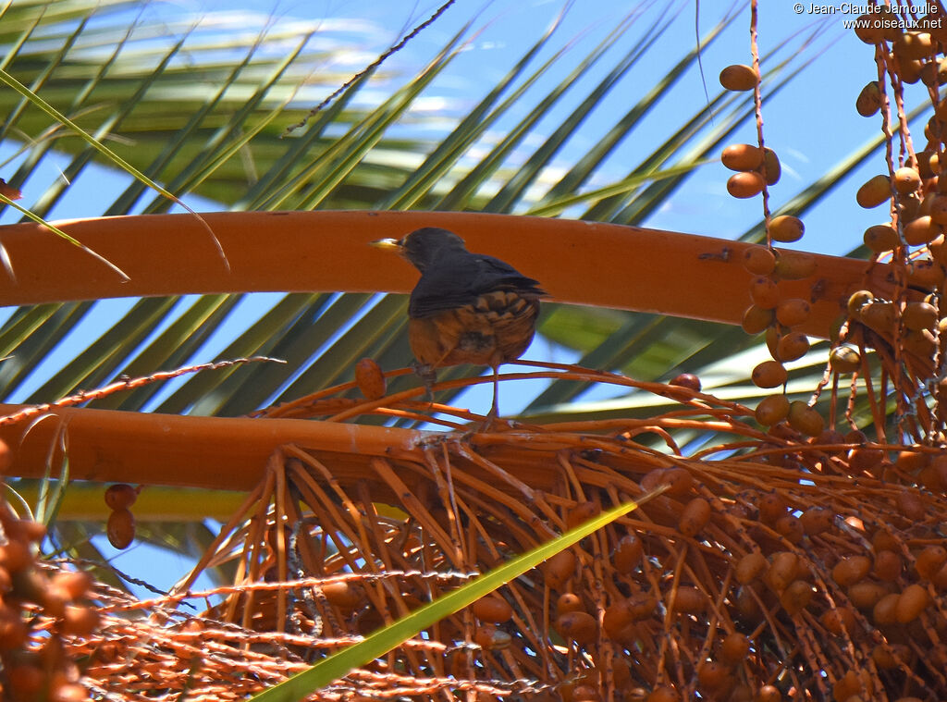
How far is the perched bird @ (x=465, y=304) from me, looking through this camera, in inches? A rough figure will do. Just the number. 43
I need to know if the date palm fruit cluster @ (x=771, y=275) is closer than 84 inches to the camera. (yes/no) Yes.
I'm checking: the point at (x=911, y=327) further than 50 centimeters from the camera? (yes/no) Yes.
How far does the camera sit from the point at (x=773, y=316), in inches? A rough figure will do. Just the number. 36
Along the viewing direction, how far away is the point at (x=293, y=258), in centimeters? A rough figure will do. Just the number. 102
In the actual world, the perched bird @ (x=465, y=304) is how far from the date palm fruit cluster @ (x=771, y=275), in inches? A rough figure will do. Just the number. 9
